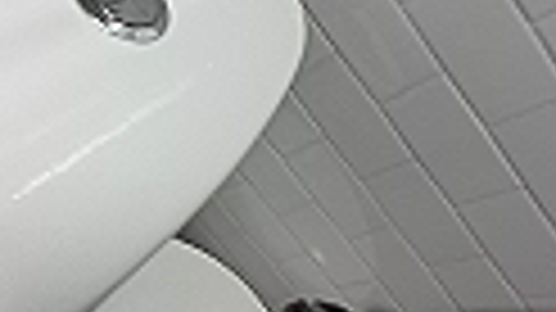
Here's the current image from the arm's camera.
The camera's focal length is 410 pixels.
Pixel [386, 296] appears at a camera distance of 610mm.
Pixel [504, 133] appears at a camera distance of 440mm.
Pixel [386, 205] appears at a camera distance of 544mm.
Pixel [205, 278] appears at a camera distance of 621mm.
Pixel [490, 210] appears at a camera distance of 491mm.
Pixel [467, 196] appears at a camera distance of 494mm.
